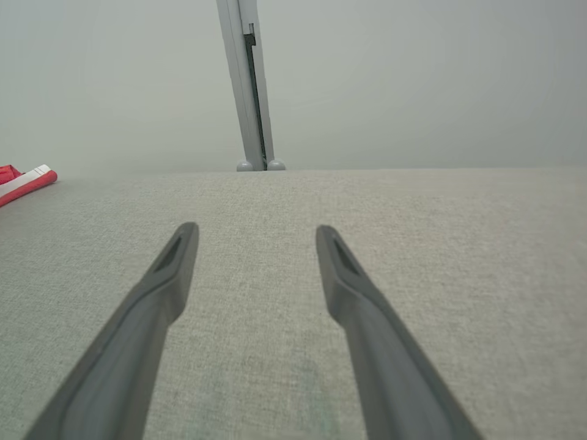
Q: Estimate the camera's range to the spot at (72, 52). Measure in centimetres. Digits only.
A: 55.1
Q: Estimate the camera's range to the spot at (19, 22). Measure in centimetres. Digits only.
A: 52.5
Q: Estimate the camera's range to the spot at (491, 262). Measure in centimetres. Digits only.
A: 20.6
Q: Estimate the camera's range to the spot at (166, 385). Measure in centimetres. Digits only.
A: 14.7
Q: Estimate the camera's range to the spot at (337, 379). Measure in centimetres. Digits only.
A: 14.8
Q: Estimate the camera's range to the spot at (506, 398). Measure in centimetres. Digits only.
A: 13.9
